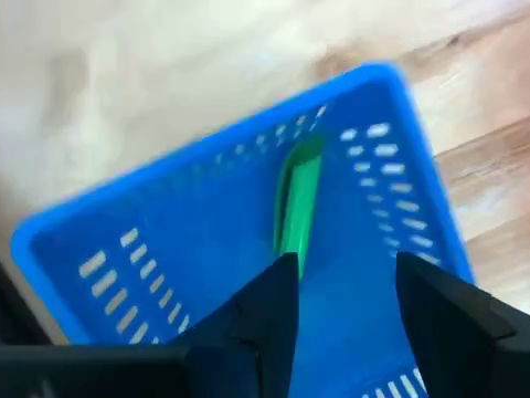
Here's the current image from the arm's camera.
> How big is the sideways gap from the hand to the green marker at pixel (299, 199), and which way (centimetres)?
Left: 1.5 cm
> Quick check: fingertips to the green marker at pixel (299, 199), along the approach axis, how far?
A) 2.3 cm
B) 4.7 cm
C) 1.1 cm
B
